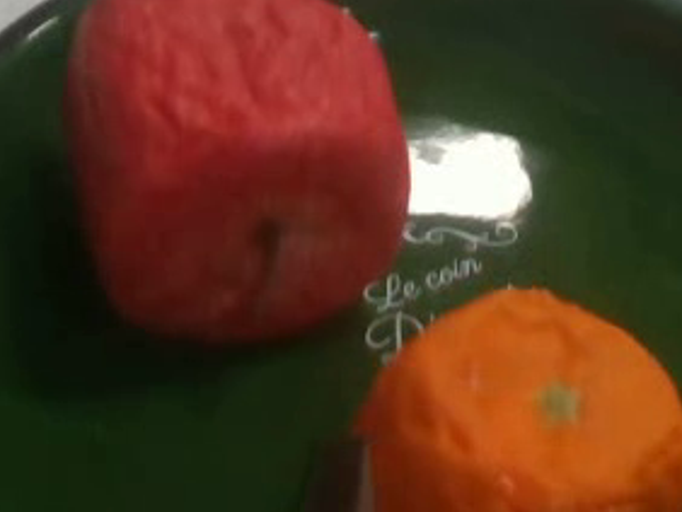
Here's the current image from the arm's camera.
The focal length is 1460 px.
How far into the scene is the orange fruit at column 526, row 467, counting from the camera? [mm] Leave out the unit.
244
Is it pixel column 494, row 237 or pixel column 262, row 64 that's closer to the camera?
pixel column 262, row 64
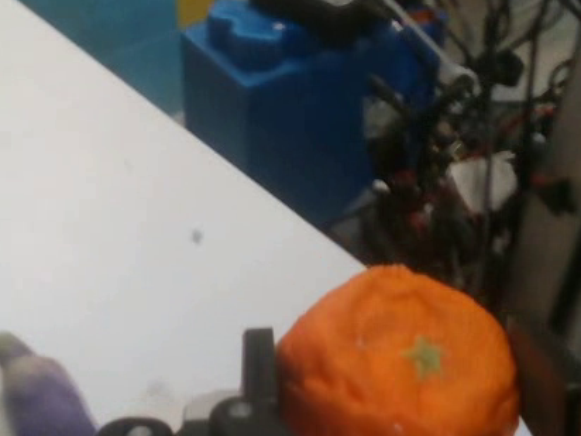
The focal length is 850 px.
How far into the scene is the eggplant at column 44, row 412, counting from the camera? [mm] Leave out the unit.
272
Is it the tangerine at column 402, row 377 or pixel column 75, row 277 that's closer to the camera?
tangerine at column 402, row 377
